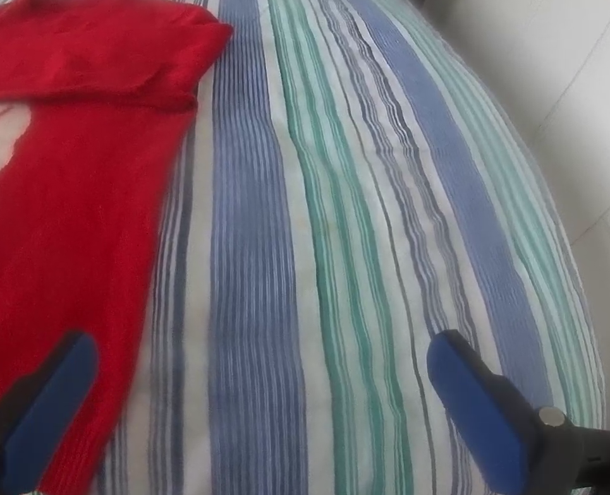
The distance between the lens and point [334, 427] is 201 mm.
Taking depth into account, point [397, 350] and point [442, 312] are 49 mm apart.
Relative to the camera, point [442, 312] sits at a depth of 260 mm.
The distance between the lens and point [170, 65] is 308 mm.
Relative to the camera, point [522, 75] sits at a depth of 1098 mm.
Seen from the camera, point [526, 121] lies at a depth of 1094 mm.
